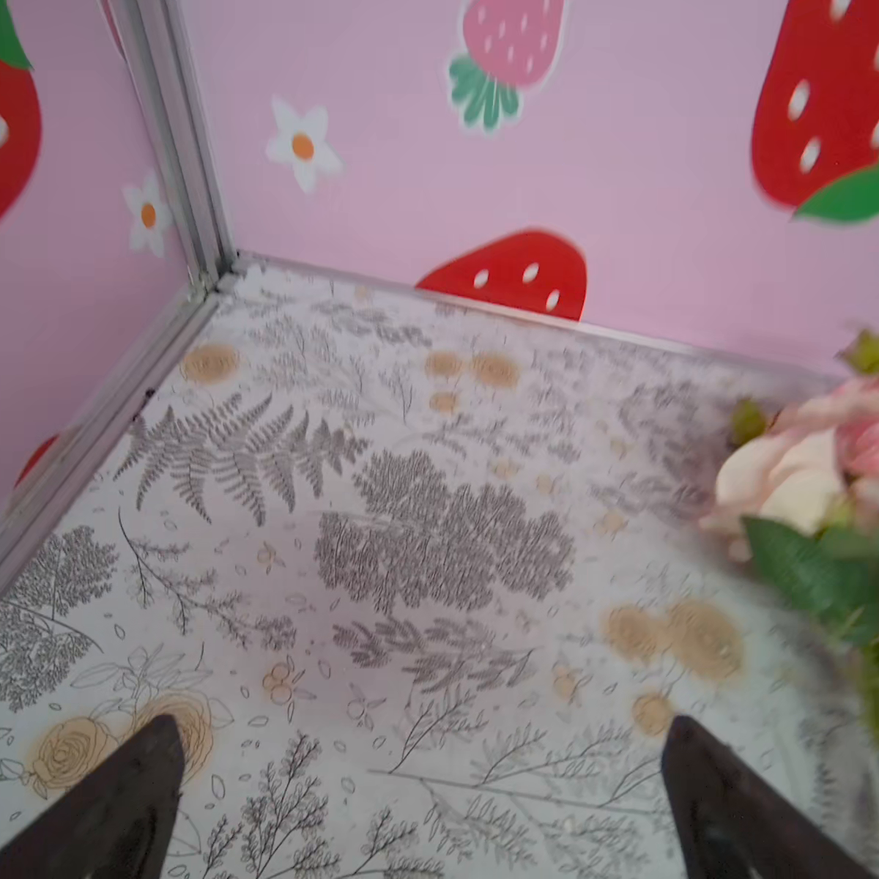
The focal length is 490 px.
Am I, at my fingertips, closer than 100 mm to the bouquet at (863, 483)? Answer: No.
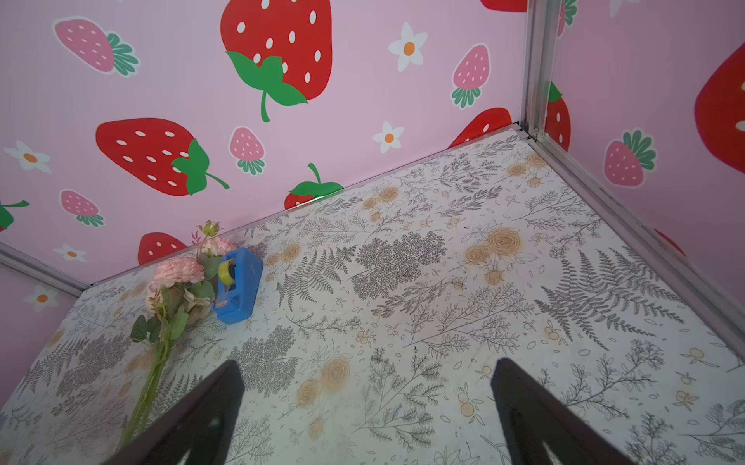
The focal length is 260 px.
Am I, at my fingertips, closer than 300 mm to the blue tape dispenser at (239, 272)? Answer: No.
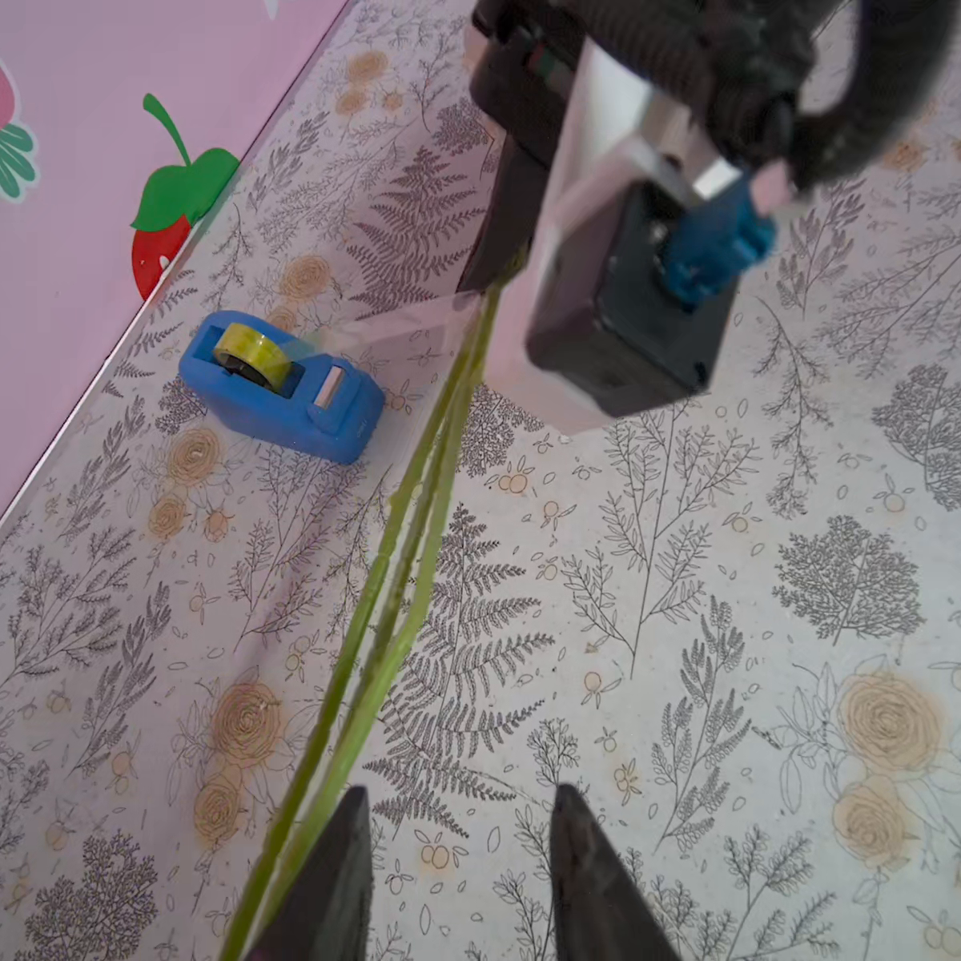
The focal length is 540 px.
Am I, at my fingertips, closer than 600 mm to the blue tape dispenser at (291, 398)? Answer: Yes.
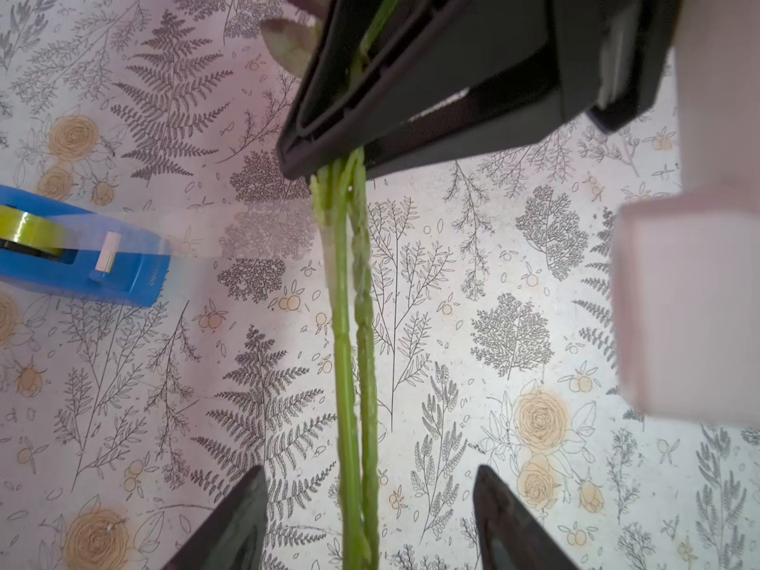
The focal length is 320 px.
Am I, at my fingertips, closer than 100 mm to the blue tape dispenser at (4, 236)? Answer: No.
